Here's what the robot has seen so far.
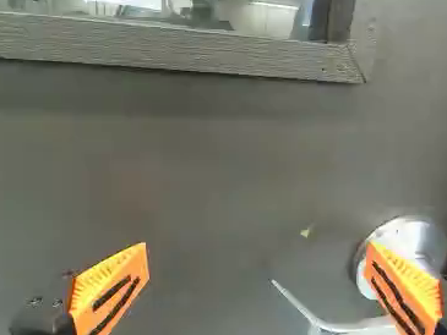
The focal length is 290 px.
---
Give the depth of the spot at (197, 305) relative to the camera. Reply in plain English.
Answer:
The camera is 23.0 cm from the spot at (197, 305).
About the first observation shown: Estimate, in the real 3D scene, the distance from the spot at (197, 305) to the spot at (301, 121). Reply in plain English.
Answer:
Somewhere around 16.3 cm.
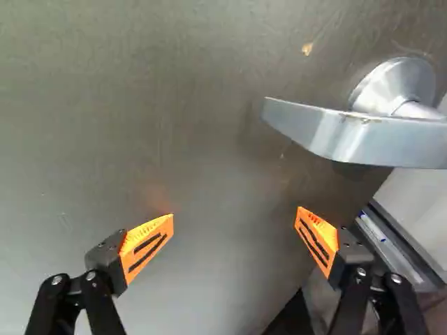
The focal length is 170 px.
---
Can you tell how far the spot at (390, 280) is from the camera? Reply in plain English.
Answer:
The spot at (390, 280) sits about 9.7 cm away.
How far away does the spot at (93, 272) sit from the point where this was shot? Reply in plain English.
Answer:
About 9.8 cm from the camera.
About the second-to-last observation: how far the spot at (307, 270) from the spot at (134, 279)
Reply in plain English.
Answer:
~13.7 cm
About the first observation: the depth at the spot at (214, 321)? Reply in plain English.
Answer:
About 23.8 cm.
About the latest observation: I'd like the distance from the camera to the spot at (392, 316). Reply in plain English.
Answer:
I'd estimate 8.6 cm.
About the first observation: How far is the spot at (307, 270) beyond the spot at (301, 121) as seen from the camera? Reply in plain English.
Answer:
Around 4.0 cm, I think.
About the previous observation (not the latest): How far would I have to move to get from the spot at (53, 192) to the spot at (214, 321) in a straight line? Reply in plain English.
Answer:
Approximately 15.7 cm.
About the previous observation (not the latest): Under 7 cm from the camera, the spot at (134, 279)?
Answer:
No.
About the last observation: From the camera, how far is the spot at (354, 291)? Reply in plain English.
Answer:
I'd estimate 9.1 cm.
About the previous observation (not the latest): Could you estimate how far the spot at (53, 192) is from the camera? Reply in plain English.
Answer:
It's about 18.9 cm away.
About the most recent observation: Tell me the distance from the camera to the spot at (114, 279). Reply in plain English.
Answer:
10.5 cm from the camera.
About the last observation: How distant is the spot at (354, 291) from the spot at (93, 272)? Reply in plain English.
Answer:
About 15.3 cm, straight-line.
